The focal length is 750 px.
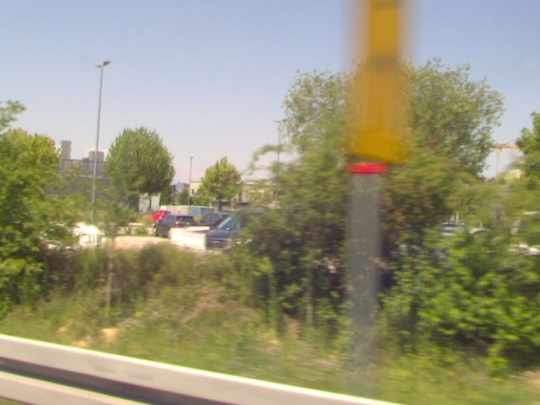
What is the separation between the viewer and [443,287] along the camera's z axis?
13662 millimetres

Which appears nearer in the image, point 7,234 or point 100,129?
point 7,234

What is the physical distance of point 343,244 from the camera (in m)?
14.8

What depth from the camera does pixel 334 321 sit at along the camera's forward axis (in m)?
15.0

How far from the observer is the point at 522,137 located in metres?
43.2

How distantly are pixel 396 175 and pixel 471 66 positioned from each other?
99.4 ft

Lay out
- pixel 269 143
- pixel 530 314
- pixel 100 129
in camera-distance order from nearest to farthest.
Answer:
pixel 530 314 → pixel 269 143 → pixel 100 129

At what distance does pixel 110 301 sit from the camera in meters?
16.9

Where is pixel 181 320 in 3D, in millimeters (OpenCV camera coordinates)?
(-1882, 2396, 15948)

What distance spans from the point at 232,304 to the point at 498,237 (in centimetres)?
594

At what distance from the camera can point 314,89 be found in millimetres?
31261

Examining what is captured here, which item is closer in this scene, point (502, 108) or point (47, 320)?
point (47, 320)

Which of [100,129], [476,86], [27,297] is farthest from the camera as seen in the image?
[100,129]

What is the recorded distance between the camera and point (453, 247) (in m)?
13.7

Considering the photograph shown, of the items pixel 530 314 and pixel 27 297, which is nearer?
pixel 530 314

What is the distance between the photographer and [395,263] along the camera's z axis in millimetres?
16239

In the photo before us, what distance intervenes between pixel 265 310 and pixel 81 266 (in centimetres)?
522

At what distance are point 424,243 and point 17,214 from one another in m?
9.94

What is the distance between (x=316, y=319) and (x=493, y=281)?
387cm

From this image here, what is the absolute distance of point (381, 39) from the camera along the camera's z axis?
2.80m

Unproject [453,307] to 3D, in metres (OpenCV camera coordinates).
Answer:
(3.28, 1.80, 13.53)

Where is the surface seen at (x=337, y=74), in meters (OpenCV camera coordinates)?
(2.83, -5.17, 31.39)

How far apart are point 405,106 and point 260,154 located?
13683 millimetres
